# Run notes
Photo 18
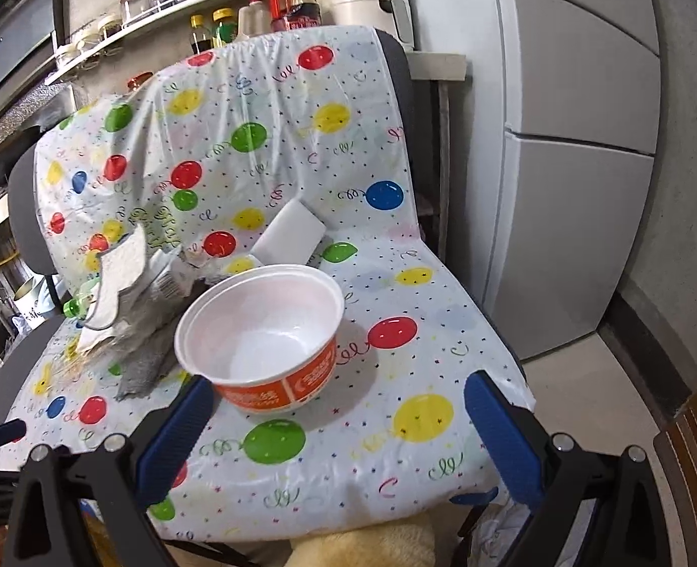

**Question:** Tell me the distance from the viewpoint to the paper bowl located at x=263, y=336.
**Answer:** 327 mm

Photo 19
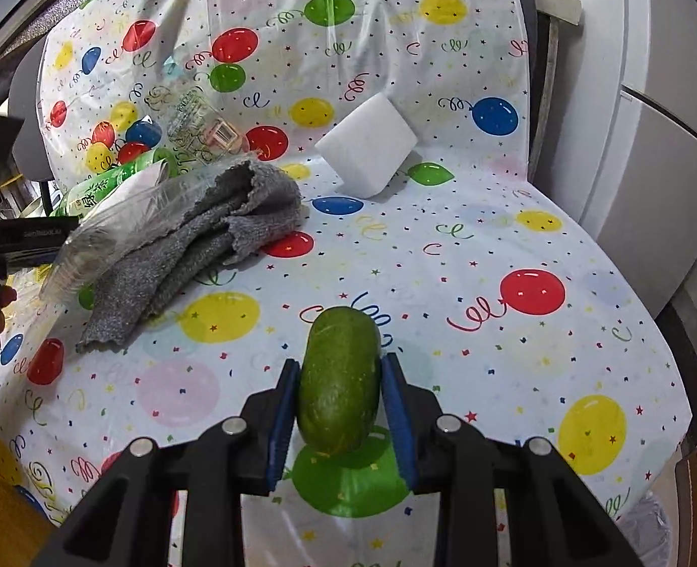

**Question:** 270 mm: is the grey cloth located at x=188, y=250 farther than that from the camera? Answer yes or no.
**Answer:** No

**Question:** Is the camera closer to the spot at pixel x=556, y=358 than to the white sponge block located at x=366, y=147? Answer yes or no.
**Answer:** Yes

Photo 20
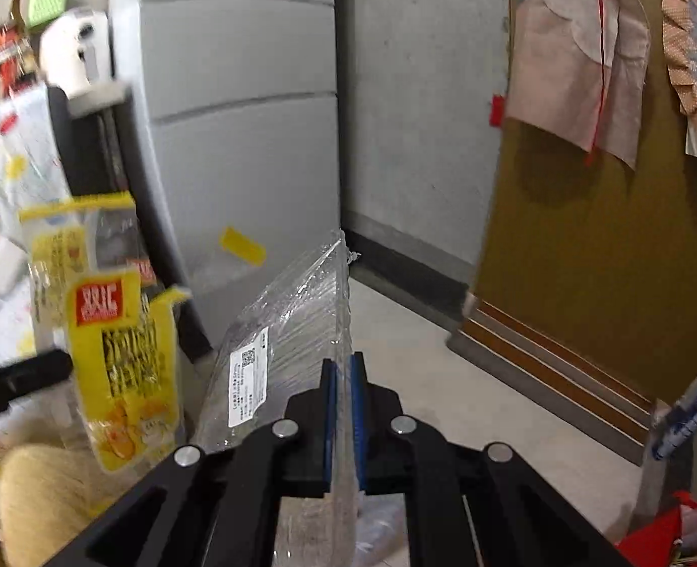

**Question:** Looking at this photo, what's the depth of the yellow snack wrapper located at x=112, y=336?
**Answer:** 132 mm

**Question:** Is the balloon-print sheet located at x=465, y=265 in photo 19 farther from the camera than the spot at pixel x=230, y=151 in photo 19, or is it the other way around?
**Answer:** The spot at pixel x=230, y=151 in photo 19

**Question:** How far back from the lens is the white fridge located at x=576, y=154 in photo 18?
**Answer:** 404 mm

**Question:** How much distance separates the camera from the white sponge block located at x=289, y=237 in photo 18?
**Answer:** 406 mm

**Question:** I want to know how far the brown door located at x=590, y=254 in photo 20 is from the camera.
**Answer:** 532 mm

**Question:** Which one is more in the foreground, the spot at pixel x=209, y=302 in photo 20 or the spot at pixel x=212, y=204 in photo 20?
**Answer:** The spot at pixel x=212, y=204 in photo 20

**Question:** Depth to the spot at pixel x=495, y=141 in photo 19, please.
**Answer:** 300 mm

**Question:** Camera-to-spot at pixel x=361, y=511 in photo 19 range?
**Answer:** 100 mm

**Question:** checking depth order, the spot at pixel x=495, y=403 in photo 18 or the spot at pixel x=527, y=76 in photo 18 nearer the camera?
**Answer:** The spot at pixel x=495, y=403 in photo 18

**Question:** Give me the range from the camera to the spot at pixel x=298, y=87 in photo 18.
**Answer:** 369 mm

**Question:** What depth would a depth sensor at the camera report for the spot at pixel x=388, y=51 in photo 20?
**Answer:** 639 mm

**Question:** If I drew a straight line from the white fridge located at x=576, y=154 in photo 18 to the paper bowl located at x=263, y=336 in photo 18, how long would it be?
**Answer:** 575 mm

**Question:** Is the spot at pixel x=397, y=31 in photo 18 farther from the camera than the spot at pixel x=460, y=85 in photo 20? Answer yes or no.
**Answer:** No

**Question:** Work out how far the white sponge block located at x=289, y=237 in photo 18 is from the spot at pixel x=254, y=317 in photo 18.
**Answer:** 134 mm

